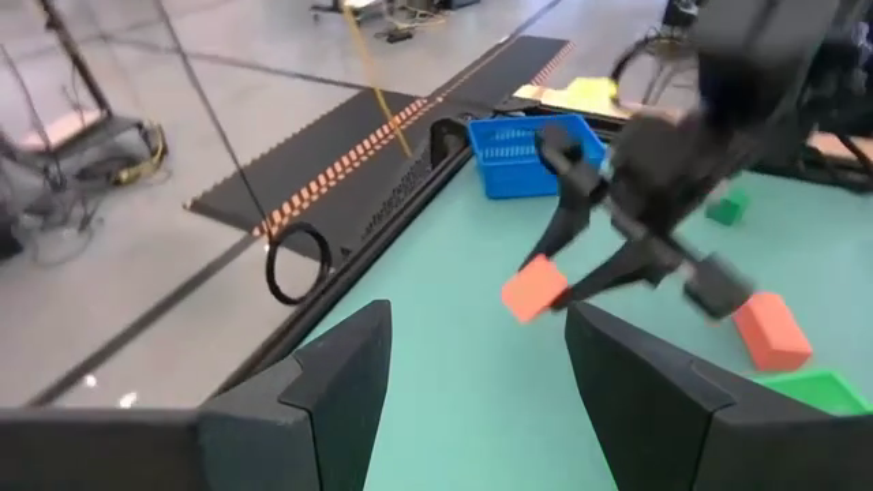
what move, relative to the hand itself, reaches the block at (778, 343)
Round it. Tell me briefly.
10 in to the right, 5 in down and 8 in forward.
